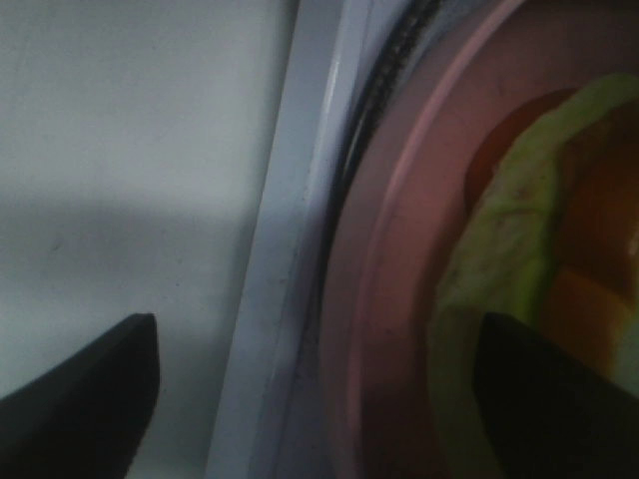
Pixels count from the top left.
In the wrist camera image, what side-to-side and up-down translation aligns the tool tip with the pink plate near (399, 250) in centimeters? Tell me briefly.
Approximately 2.1 centimetres right and 1.8 centimetres up.
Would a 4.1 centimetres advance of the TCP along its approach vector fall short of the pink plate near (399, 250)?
No.
